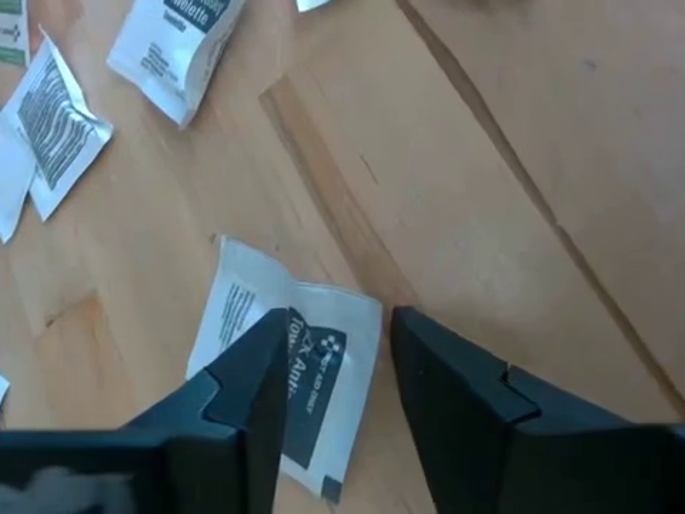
Is point (672, 339) further back in the scene than point (167, 329)? -> nope
Checking: how far is point (672, 339) from point (330, 434)? -> roughly 7.7 centimetres
is point (231, 286) more distant from the lens than point (632, 187) -> yep
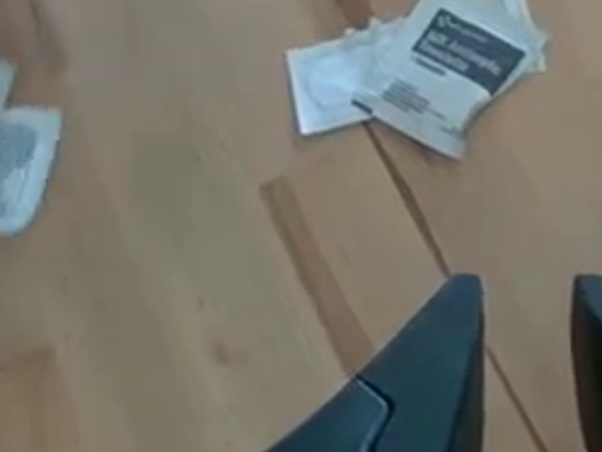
Is point (431, 349) further back in the scene than point (80, 201)? -> nope
Checking: how far is point (172, 131) from point (448, 199)? -> roughly 10.5 centimetres
is point (559, 155) more distant from the lens than point (470, 390) -> yep
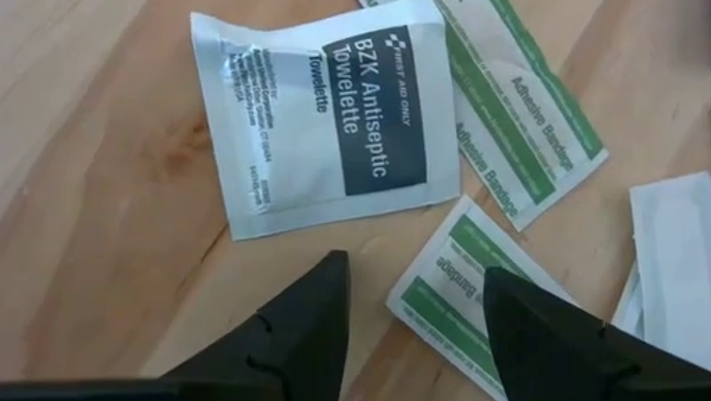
Checking: how far is point (317, 254) from point (657, 63)? -> roughly 8.5 centimetres
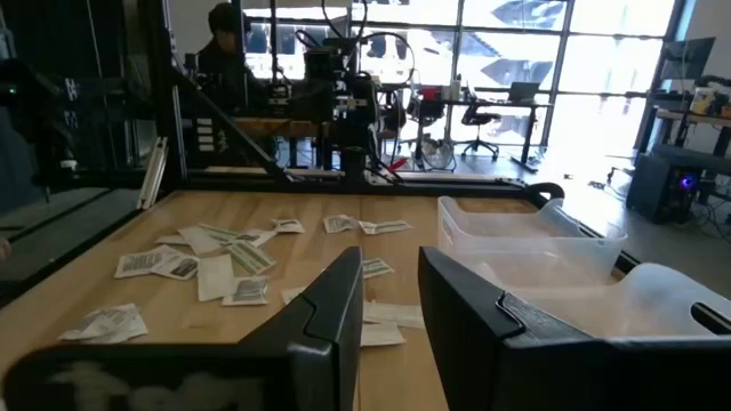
Checking: how far is point (681, 203) from point (605, 204)? -> roughly 50.5 centimetres
